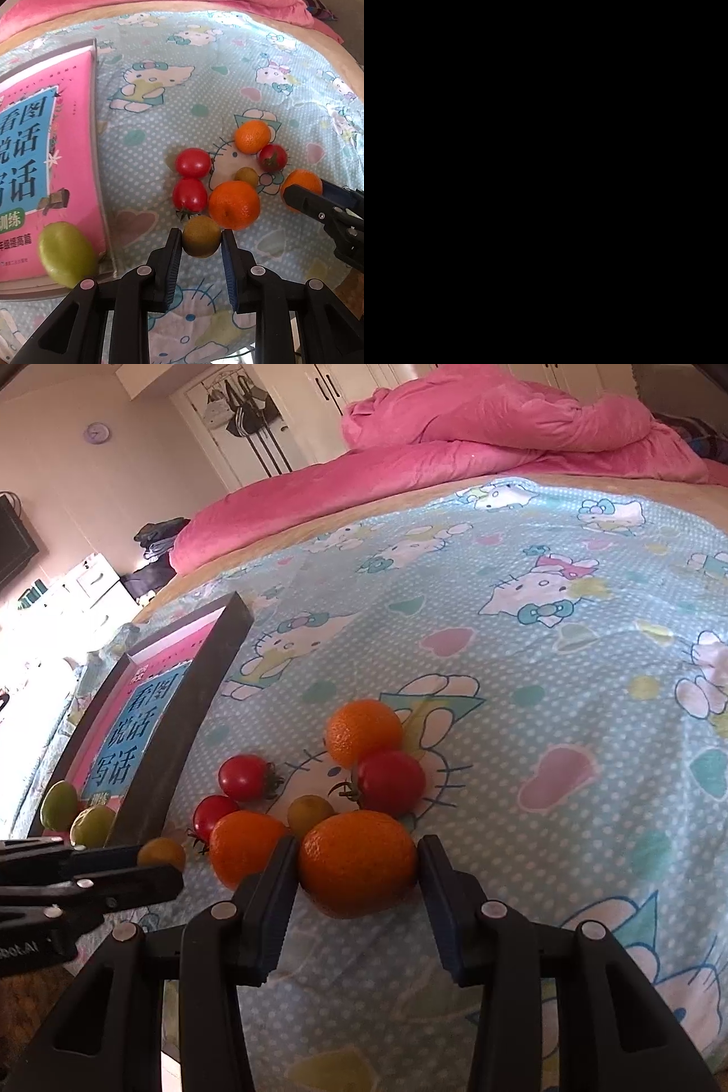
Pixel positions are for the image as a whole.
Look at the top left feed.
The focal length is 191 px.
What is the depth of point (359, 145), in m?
0.266
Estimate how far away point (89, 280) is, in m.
0.066
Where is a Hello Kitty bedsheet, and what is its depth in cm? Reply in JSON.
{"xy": [176, 97], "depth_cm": 20.3}
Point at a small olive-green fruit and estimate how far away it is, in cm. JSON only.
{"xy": [202, 236], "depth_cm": 11.1}
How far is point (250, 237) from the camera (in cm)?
16.0
